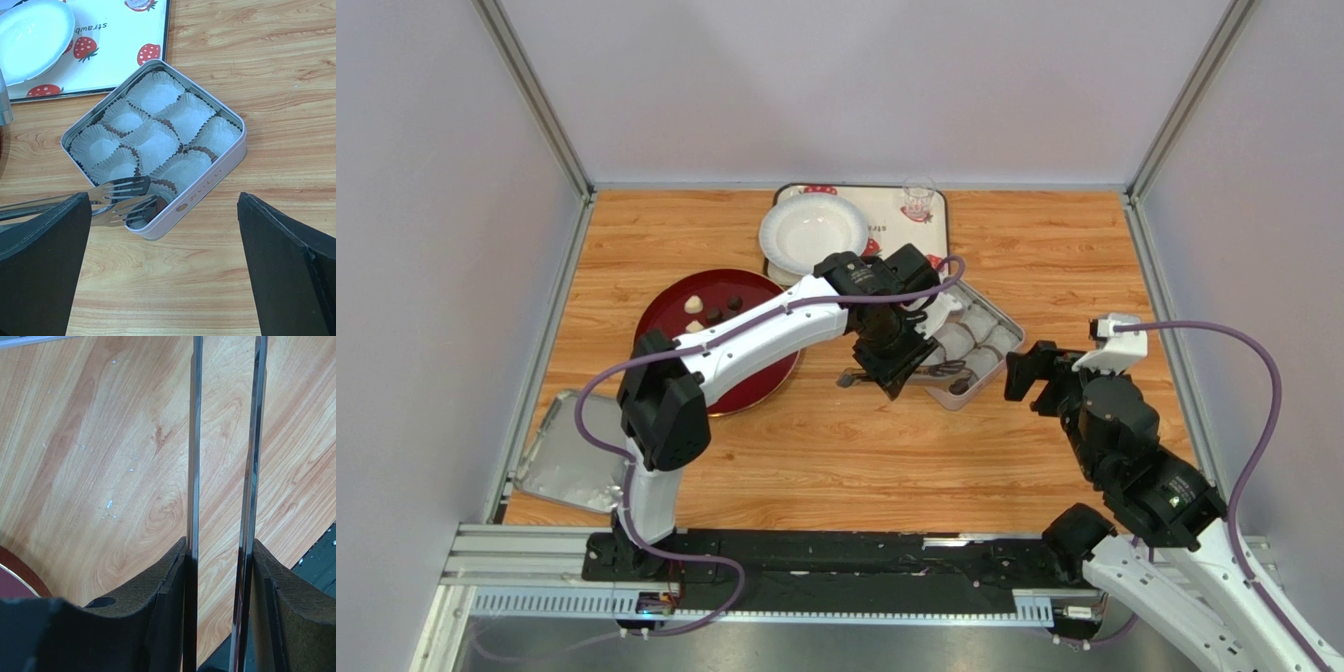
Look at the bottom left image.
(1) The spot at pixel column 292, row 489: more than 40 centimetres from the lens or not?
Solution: No
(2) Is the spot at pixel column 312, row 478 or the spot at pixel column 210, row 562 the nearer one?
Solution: spot at pixel column 312, row 478
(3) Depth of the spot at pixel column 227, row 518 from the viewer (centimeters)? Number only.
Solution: 29.2
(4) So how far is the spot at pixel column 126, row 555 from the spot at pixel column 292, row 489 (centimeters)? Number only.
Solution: 17.5
